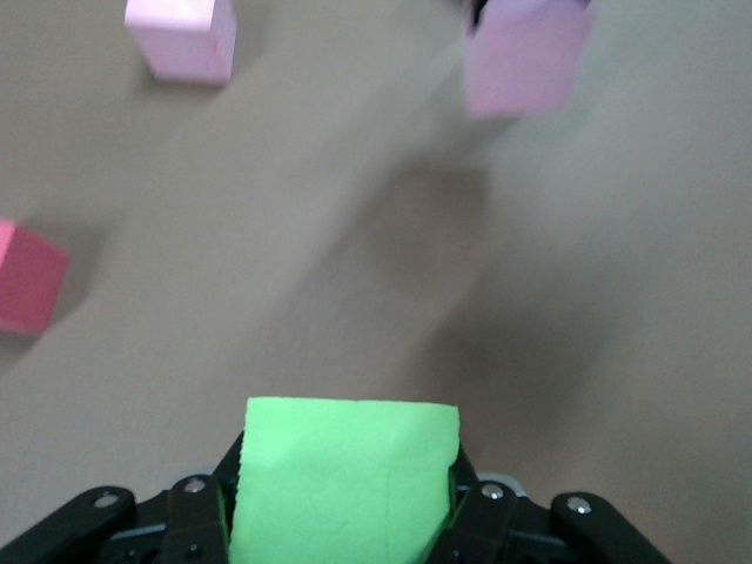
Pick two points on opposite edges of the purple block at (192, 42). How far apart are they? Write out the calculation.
Real size ≈ 7.6 cm
Edges: (138, 42), (234, 42)
Size in pixels = 234 - 138 = 96 px
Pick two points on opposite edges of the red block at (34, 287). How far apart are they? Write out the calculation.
Real size ≈ 7.0 cm
Edges: (34, 233), (34, 333)
Size in pixels = 333 - 233 = 100 px
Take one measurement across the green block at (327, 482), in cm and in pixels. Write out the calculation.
Real size ≈ 5.5 cm
Edges: (240, 480), (448, 487)
Size in pixels = sqrt((448 - 240)^2 + (487 - 480)^2) = 208 px
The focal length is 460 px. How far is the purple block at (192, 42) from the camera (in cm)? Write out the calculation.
Depth = focal length * real size / size in pixels = 460 * 7.6 / 96 = 36.4 cm
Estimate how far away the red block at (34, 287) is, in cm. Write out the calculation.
Depth = focal length * real size / size in pixels = 460 * 7.0 / 100 = 32.2 cm
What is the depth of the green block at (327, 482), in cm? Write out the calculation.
Depth = focal length * real size / size in pixels = 460 * 5.5 / 208 = 12.2 cm
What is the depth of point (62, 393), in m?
0.317
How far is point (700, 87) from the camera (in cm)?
43.8
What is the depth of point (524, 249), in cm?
37.6
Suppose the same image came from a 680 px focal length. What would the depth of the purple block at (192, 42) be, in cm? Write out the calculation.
Depth = focal length * real size / size in pixels = 680 * 7.6 / 96 = 53.8 cm
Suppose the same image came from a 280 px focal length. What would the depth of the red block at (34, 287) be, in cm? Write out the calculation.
Depth = focal length * real size / size in pixels = 280 * 7.0 / 100 = 19.6 cm
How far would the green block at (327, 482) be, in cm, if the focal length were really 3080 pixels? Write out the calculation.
Depth = focal length * real size / size in pixels = 3080 * 5.5 / 208 = 81.4 cm
